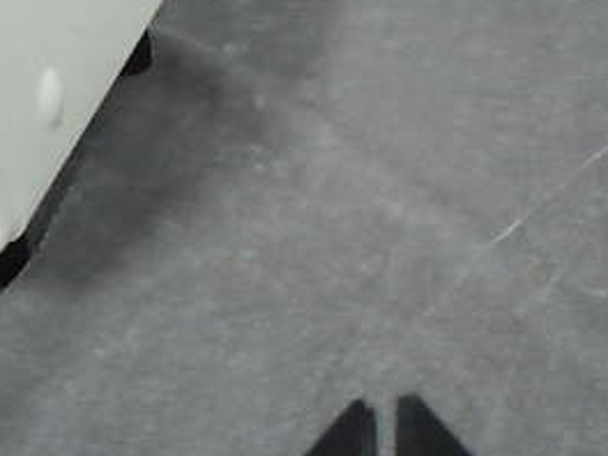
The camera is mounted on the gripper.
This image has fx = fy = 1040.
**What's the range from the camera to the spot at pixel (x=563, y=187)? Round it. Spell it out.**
Thirty-seven centimetres

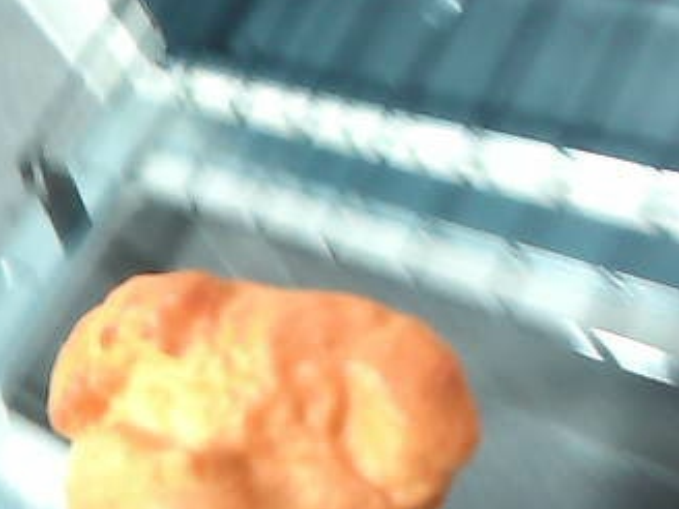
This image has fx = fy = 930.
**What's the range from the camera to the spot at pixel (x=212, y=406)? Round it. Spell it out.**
Ten centimetres

